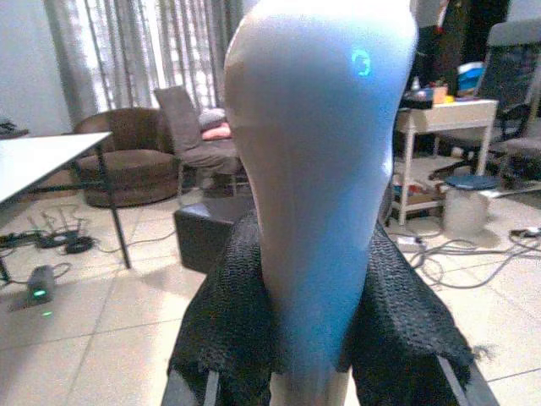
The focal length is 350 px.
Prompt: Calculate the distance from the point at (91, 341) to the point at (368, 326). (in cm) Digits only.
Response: 136.0

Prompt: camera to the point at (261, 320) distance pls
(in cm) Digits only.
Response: 6.0

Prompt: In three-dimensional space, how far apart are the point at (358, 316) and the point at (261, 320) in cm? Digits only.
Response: 1.9

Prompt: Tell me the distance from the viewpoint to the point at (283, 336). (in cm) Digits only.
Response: 6.5

